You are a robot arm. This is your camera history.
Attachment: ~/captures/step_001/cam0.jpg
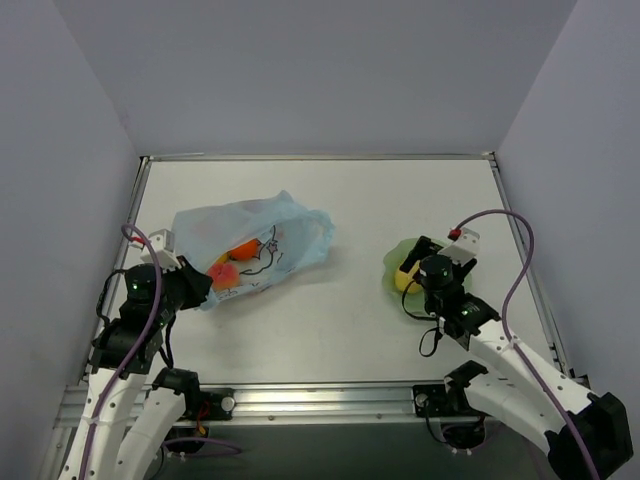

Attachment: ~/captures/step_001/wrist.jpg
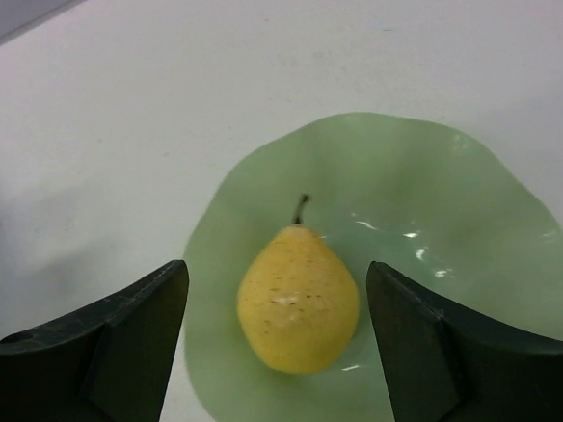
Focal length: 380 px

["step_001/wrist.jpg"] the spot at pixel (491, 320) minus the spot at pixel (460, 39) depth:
-0.228 m.
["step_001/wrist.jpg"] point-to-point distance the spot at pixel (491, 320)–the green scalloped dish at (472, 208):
0.154 m.
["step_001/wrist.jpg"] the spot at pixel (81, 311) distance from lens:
0.092 m.
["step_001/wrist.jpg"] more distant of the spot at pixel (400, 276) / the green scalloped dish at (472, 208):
The green scalloped dish at (472, 208).
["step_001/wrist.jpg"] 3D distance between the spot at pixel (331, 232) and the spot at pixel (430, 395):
0.189 m.
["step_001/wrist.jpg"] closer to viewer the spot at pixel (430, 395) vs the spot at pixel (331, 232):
The spot at pixel (430, 395).
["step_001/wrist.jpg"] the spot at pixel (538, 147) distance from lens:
0.273 m.
